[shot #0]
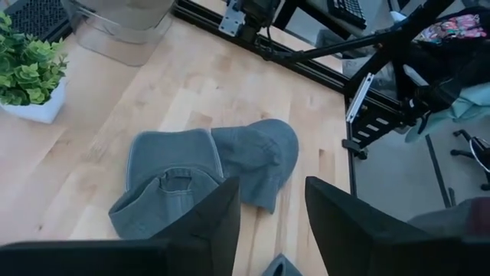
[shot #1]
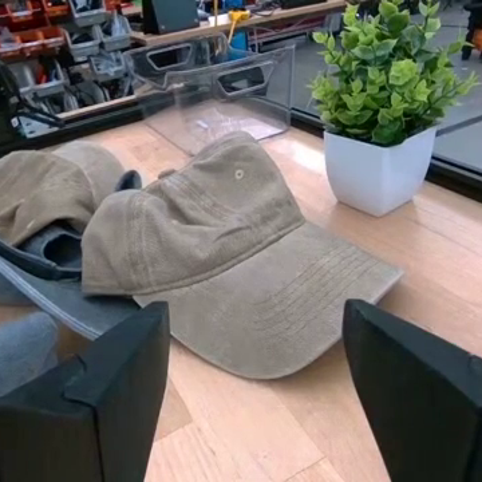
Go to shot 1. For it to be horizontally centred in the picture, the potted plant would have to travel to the left.
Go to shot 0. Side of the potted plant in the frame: left.
